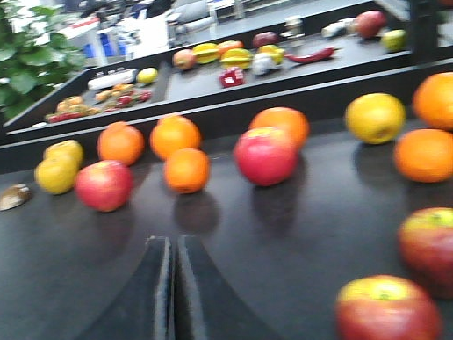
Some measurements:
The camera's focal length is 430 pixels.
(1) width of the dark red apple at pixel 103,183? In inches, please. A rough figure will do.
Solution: around 4 inches
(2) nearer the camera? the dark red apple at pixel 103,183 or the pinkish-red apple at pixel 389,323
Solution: the pinkish-red apple
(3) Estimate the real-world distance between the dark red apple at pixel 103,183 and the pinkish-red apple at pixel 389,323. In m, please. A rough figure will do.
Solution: around 0.50 meters
